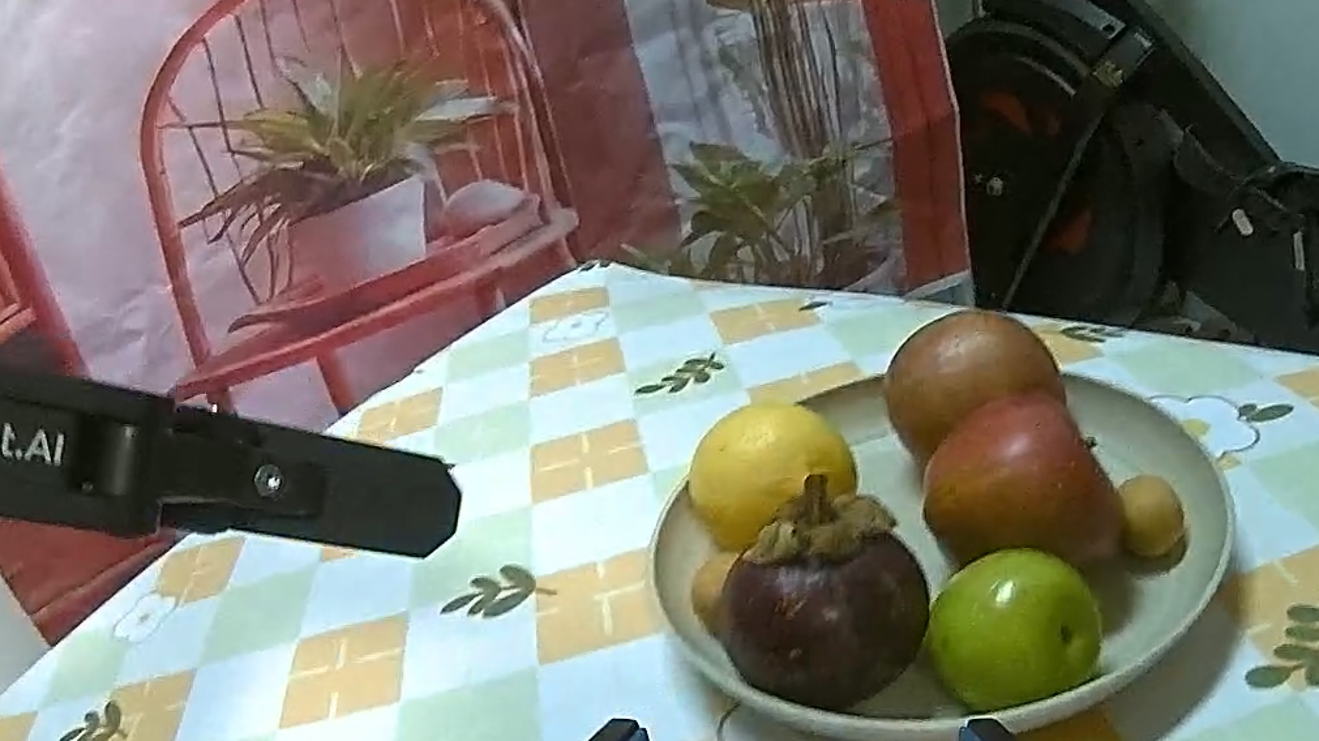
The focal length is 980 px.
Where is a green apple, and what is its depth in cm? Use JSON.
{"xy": [1014, 626], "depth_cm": 24.6}
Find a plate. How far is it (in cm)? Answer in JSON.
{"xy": [1187, 613], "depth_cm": 26.1}
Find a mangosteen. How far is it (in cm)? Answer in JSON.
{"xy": [826, 603], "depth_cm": 25.3}
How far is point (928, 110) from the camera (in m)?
1.112
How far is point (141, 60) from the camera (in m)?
0.663
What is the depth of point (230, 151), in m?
0.749
